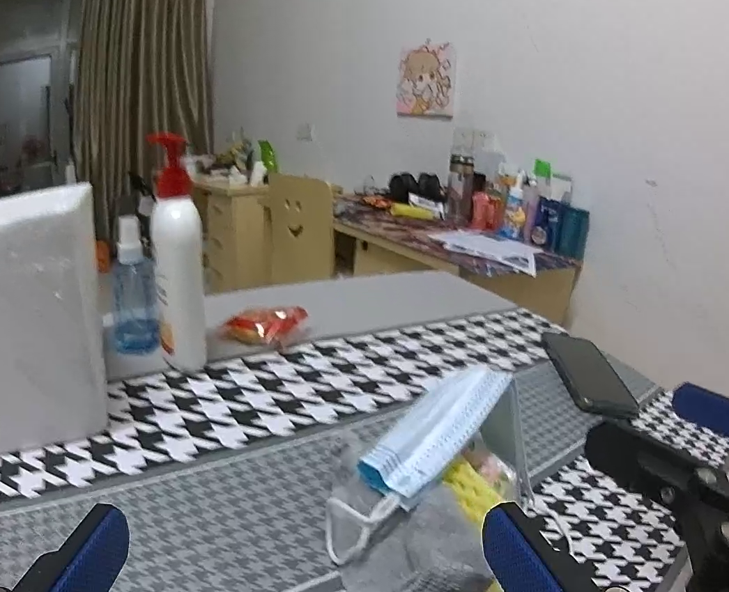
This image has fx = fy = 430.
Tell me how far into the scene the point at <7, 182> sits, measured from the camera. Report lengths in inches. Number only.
103.6
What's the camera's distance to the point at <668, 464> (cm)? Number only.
10.0
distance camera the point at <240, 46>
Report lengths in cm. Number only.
281.9
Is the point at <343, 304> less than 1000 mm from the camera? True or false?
True
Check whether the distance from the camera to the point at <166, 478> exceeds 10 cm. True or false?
True
